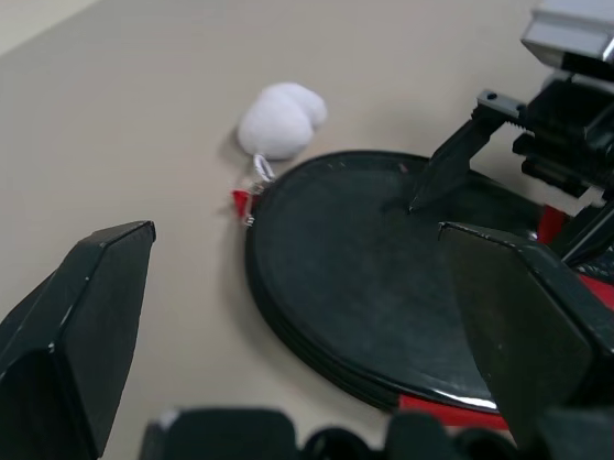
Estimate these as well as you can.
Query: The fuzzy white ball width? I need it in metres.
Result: 0.05 m
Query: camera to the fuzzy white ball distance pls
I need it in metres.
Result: 0.30 m
